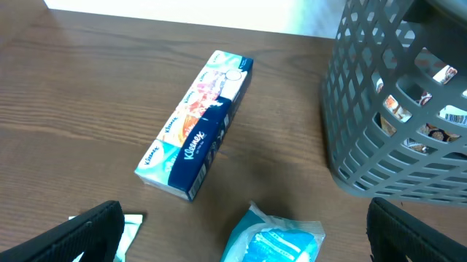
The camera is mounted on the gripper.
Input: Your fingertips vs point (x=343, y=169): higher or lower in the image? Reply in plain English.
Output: In the image, the fingertips appear lower than point (x=343, y=169).
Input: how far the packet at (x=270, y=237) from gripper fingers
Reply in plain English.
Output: Looks like 17.1 centimeters.
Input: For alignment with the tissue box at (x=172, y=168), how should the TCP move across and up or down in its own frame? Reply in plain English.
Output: Shift 7.8 centimeters to the left and 10.1 centimeters down.
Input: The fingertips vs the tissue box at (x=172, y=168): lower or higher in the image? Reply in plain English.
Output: In the image, the fingertips appear lower than the tissue box at (x=172, y=168).
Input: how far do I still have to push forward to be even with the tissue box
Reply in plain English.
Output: Approx. 17.7 centimeters.
